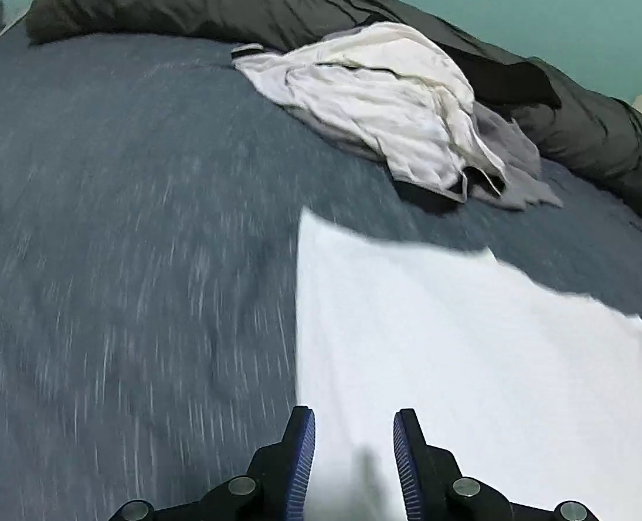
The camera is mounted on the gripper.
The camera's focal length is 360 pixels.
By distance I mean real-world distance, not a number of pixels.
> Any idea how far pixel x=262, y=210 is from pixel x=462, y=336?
17.7 cm
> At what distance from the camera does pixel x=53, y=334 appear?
15.8 cm
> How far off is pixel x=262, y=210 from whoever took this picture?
28.0 cm
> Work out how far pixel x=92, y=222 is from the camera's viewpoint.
22.2 cm
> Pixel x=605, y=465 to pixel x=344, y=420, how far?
23.3 cm
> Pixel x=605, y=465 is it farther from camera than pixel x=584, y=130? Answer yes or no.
No
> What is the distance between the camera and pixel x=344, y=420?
17.6 cm
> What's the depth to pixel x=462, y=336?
23.9 cm
